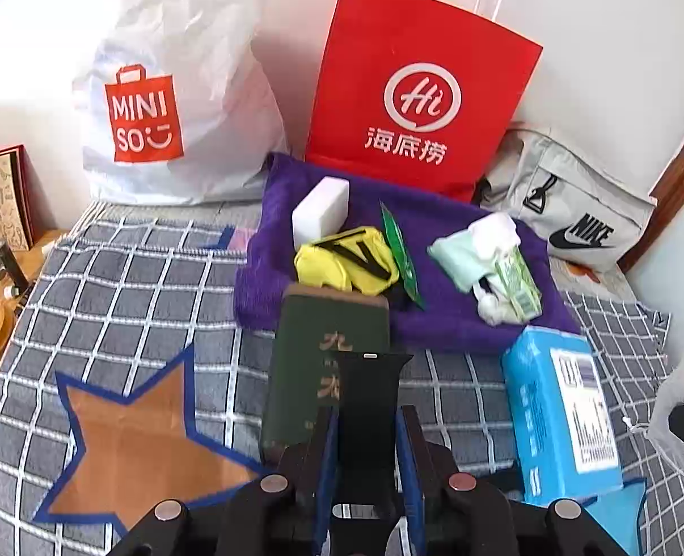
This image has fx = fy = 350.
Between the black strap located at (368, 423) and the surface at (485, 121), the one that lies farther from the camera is the surface at (485, 121).
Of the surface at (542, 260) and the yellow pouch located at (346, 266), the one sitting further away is the surface at (542, 260).
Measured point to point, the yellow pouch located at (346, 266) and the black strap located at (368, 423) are 21 centimetres apart.
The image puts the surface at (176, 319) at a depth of 28 centimetres.
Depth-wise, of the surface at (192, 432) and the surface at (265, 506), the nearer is the surface at (265, 506).
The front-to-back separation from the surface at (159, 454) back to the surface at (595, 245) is 26 centimetres.
